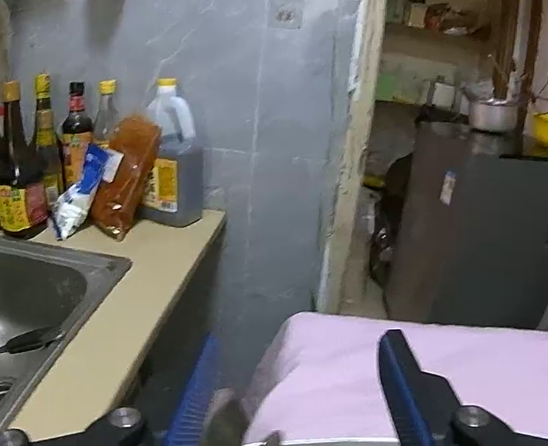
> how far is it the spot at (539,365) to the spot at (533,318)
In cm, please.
I get 102.8 centimeters.
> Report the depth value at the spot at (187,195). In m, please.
That's 0.701 meters.
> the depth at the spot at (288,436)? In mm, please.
Maybe 336 millimeters.
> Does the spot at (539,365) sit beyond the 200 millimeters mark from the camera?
yes
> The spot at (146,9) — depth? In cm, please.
The spot at (146,9) sits about 65.8 centimeters away.
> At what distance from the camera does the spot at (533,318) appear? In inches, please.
Depth: 48.8 inches.
